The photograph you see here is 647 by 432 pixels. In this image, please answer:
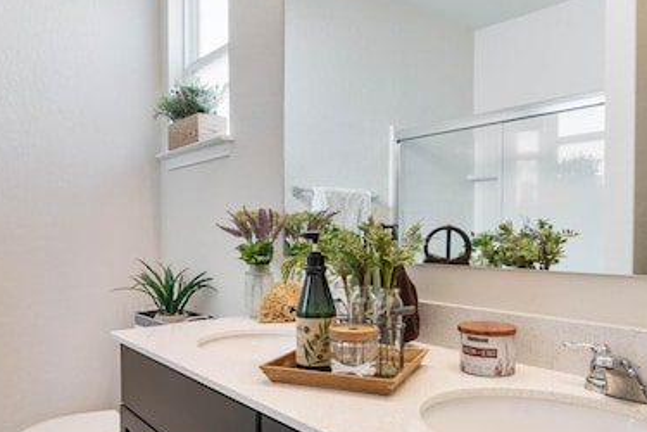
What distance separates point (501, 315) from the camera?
1082mm

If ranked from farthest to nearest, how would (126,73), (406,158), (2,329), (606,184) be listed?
1. (126,73)
2. (2,329)
3. (406,158)
4. (606,184)

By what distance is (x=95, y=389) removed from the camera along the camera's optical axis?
7.29ft

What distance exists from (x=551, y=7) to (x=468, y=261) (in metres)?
0.55

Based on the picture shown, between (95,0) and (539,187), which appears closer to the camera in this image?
(539,187)

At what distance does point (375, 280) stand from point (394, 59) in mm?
635

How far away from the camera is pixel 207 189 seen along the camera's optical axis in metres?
2.10

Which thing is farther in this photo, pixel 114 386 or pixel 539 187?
pixel 114 386

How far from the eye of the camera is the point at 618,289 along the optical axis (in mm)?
937

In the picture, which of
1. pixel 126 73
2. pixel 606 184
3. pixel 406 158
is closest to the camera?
pixel 606 184

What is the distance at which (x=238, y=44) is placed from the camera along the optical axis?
193 cm

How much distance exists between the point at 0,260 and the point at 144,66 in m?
1.07

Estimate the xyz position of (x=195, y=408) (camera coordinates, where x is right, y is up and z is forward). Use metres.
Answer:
(-0.26, -0.39, 1.02)

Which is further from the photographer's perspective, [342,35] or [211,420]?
[342,35]

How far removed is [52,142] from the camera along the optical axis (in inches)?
85.6

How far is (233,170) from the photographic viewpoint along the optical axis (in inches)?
76.4

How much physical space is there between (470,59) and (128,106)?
5.66ft

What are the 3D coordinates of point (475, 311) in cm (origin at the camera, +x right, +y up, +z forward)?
(33, -21, 114)

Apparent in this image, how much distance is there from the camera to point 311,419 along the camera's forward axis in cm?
75

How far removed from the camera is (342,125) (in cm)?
151

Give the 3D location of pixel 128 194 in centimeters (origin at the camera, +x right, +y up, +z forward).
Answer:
(-92, 10, 238)

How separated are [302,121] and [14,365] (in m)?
1.56

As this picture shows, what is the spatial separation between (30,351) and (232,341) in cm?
122
